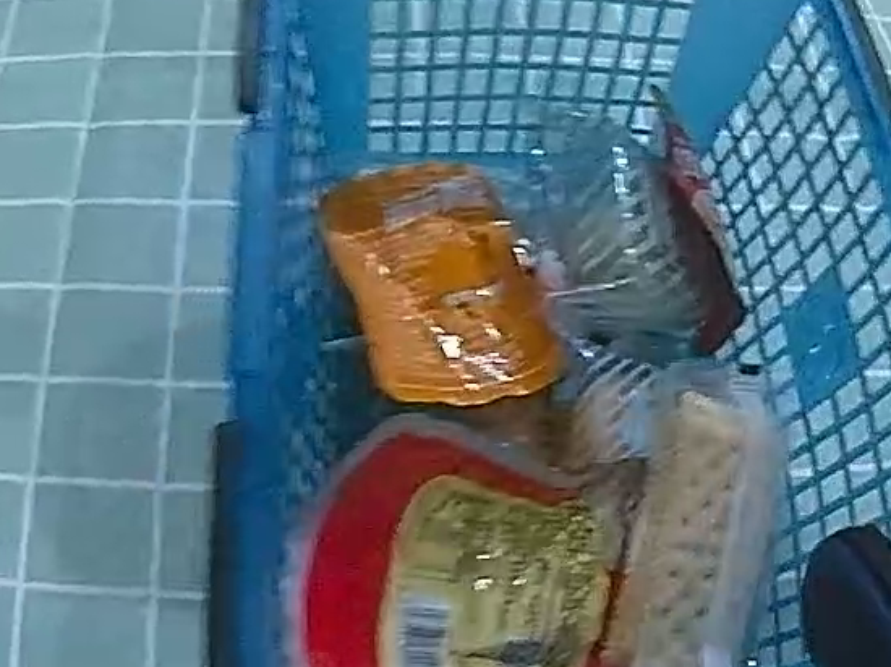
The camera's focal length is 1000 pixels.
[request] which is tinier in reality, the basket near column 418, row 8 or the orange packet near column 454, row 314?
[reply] orange packet
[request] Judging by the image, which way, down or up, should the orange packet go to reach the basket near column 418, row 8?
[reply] up
